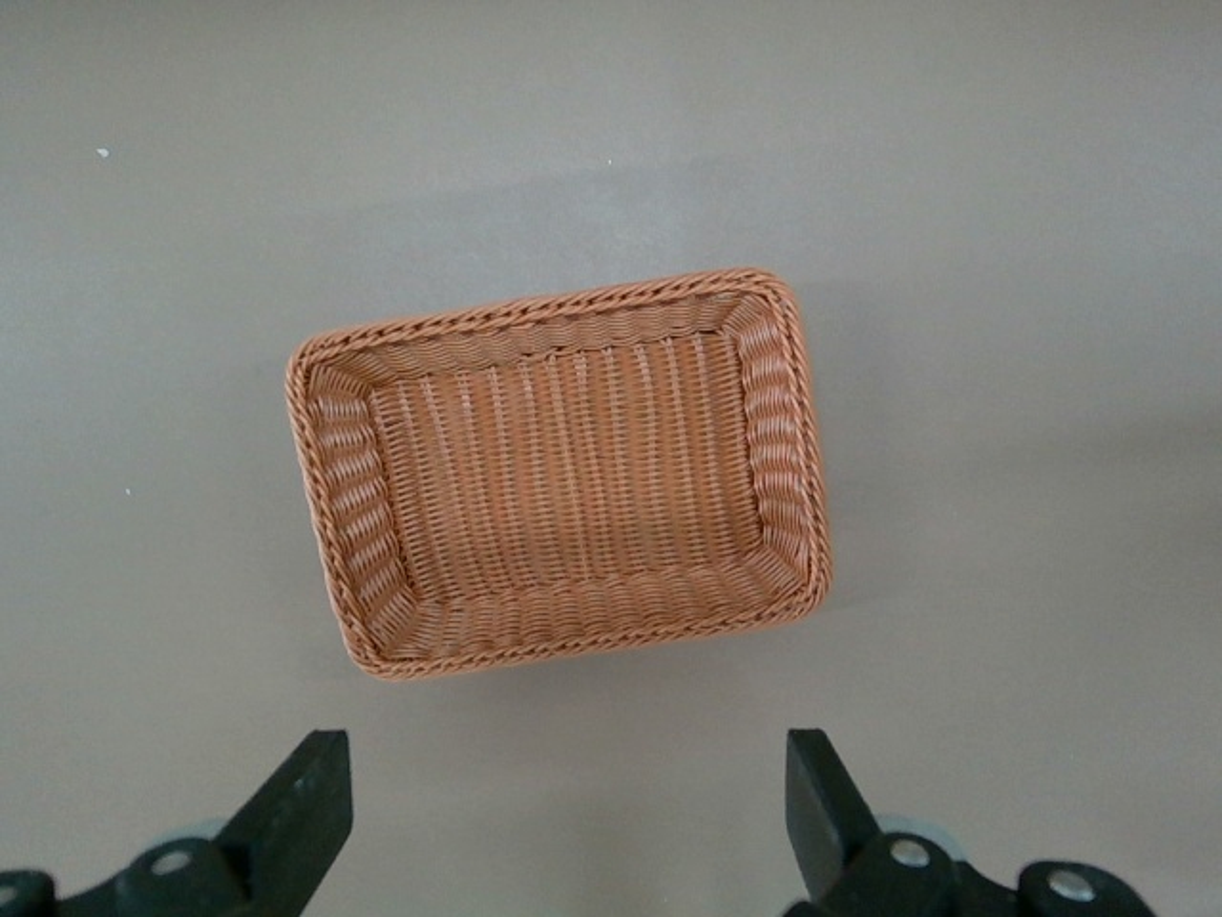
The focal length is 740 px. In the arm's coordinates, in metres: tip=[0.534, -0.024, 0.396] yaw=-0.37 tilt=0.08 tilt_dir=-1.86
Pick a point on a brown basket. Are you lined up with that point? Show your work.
Brown basket: at (575, 472)
Spot straight below the gripper: (599, 462)
Gap right in the image ≈ -0.018 m
Gap up in the image ≈ -0.007 m
Image right, in the arm's axes = (cos(yaw), sin(yaw)) = (cos(-0.37), sin(-0.37)) = (0.932, -0.362)
Image up, in the arm's axes = (-sin(yaw), cos(yaw)) = (0.362, 0.932)
Move = gap right × image right + gap up × image up = -0.018 × (0.932, -0.362) + (-0.007) × (0.362, 0.932) = (-0.019, 0.000) m
Goal = tip + move = (0.534, -0.024) + (-0.019, 0.000) = (0.515, -0.024) m
Distance to move = √((-0.019)² + 0.000²) = 0.019 m
Lined up (within 0.02 m)? 0.019 < 0.02, so yes
